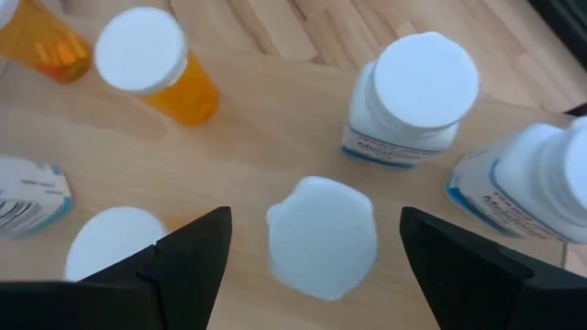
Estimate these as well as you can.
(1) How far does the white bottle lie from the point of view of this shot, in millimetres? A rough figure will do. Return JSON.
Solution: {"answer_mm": 171}
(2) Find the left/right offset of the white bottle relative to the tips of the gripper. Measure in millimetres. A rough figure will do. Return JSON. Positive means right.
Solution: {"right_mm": -164}
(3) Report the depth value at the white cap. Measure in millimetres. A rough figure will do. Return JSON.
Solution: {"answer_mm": 108}
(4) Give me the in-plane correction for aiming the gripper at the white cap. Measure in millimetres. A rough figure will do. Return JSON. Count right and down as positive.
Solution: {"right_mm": 0, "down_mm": 6}
